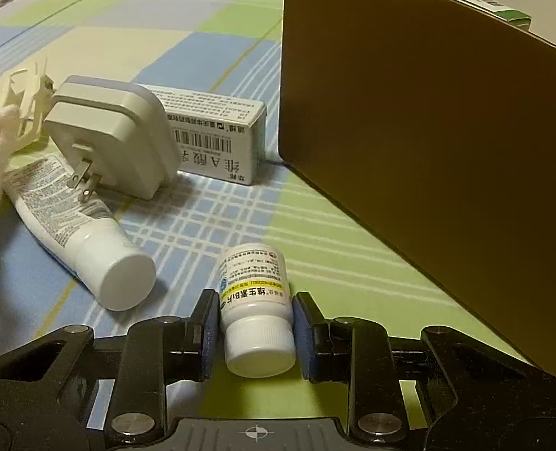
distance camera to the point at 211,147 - 0.218 meters
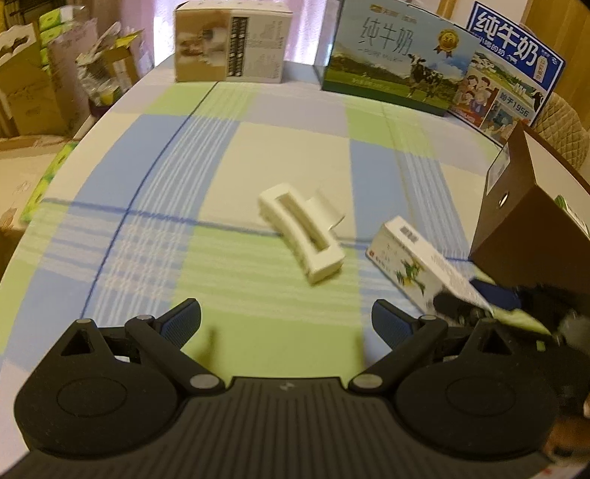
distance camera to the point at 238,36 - 0.338 meters
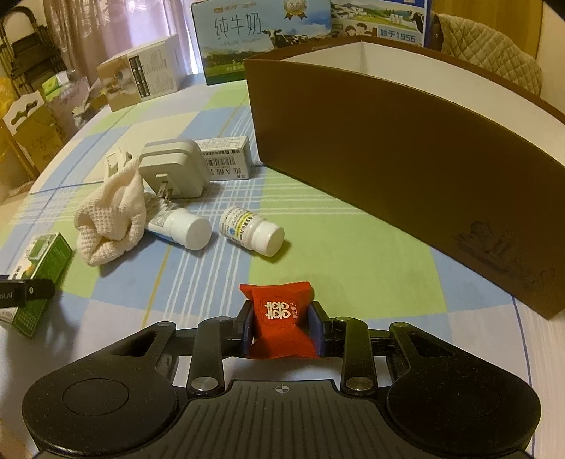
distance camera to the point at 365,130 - 0.170 meters
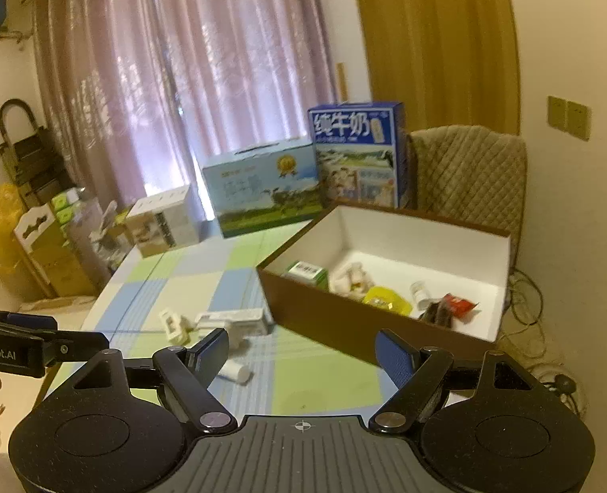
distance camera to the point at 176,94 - 1.381 meters
